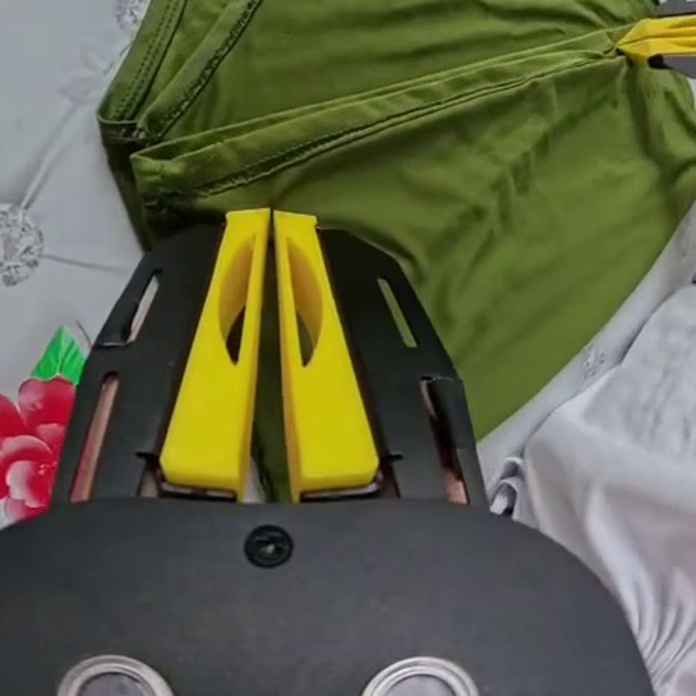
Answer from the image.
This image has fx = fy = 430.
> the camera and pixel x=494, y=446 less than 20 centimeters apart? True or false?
False.
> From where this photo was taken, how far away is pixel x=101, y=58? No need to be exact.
The depth is 12 centimeters.
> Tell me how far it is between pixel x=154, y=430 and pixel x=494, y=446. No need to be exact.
Approximately 23 centimeters.
